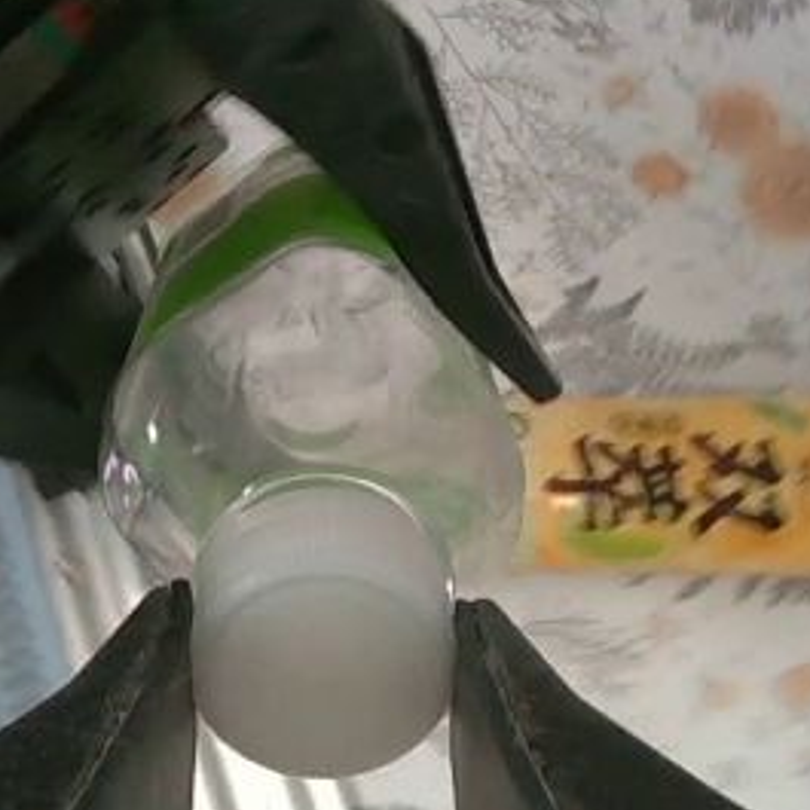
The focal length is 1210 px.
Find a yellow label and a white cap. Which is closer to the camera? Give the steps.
Yellow label: pixel (677, 484), depth ≈ 39.4 cm
White cap: pixel (322, 643), depth ≈ 13.5 cm
Comparison: 13.5 < 39.4
Closer to the camera: white cap
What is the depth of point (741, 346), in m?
0.46
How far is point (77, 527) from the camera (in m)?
0.52
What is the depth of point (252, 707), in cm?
13.7
